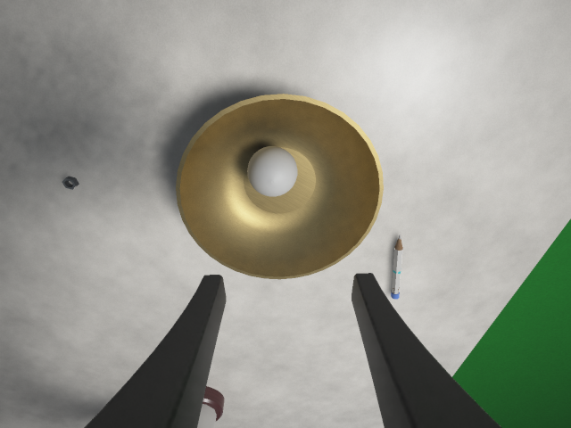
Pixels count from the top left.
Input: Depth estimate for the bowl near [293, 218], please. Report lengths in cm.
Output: Approximately 26.6 centimeters.
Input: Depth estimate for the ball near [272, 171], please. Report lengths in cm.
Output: Approximately 19.9 centimeters.
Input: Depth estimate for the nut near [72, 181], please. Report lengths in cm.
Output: Approximately 23.5 centimeters.
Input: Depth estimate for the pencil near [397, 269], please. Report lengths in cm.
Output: Approximately 30.1 centimeters.
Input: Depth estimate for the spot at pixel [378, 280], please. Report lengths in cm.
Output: Approximately 32.1 centimeters.
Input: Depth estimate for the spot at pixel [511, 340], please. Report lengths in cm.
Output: Approximately 151.1 centimeters.
